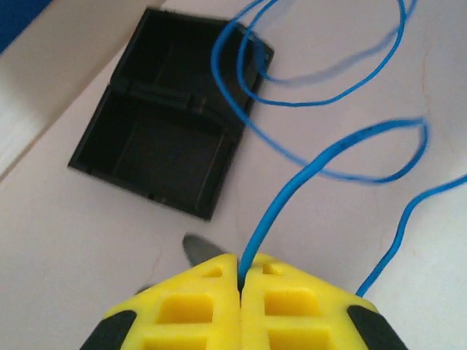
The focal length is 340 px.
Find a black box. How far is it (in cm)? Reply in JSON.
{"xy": [162, 136], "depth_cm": 47.8}
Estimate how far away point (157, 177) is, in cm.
46.0
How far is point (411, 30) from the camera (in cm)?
44.9
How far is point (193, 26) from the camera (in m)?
0.45
